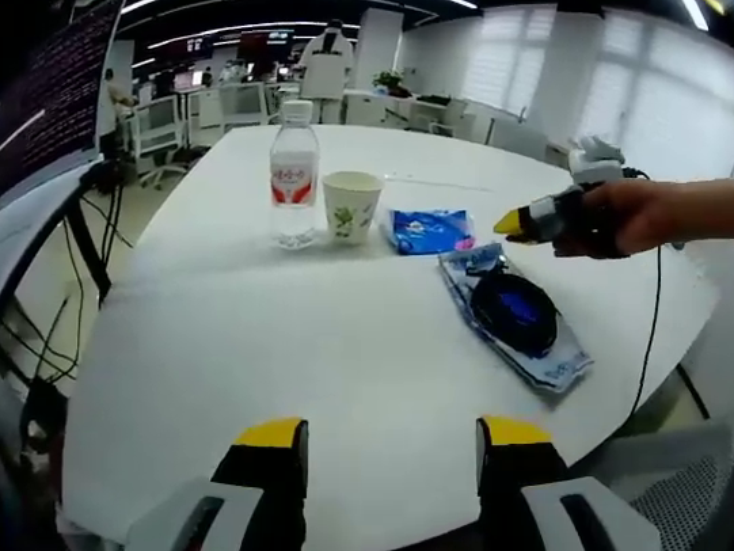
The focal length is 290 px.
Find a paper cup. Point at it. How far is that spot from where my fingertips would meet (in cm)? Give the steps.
Where the fingertips would meet: pixel (386, 407), depth ~ 12.4 cm
Paper cup: pixel (353, 192), depth ~ 30.4 cm
Forward = object depth - fingertip depth = 30.4 - 12.4 = 18.0 cm
Right of the fingertips ~ -4.1 cm
Down from the fingertips ~ -16.7 cm
Total distance = sqrt(forward**2 + right**2 + down**2) = sqrt(18.0**2 + (-4.1)**2 + (-16.7)**2) = 24.9 cm
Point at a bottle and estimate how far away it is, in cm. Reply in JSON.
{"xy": [296, 147], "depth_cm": 25.6}
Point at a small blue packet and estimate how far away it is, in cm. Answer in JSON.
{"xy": [441, 230], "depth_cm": 41.0}
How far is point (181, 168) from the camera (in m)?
2.13
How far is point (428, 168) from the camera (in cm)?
67.1
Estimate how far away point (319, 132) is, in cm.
81.8
